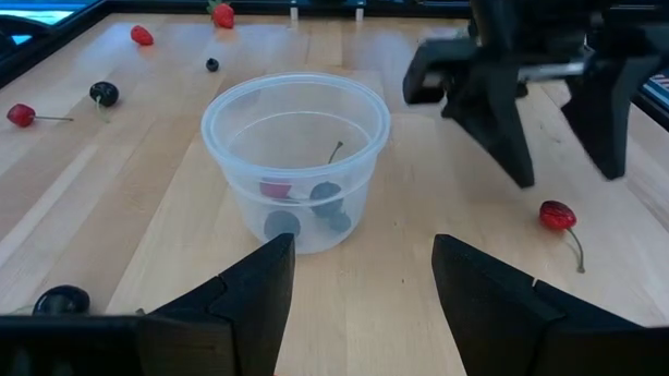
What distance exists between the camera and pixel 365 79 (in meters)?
0.421

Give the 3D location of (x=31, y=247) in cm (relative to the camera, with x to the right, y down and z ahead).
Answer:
(-20.1, 4.0, 23.1)

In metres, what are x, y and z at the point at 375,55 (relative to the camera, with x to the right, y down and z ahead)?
(0.055, -0.178, 0.472)

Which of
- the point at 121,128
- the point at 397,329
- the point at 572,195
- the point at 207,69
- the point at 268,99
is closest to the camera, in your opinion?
the point at 397,329

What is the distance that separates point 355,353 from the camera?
0.187 m

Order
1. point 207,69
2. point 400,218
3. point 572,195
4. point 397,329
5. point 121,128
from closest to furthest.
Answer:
1. point 397,329
2. point 400,218
3. point 572,195
4. point 121,128
5. point 207,69

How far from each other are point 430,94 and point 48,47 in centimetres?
49.3

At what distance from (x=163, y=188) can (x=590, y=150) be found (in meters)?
0.318

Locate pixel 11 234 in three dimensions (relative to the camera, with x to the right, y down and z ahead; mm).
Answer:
(-222, 32, 240)

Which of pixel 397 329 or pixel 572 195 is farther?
pixel 572 195

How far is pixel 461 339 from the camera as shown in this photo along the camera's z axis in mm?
87

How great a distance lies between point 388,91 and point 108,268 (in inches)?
12.48

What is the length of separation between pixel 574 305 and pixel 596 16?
236mm

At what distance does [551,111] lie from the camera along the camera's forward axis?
1.235 feet

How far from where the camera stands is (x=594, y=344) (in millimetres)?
48

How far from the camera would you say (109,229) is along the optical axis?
0.245m

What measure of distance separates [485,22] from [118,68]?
0.419 metres

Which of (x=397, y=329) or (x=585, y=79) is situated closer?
(x=397, y=329)

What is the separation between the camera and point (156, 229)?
0.246 metres

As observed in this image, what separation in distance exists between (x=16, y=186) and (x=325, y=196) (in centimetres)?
26.1

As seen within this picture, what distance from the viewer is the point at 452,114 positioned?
253mm

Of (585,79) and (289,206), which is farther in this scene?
(585,79)

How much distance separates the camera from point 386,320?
200mm
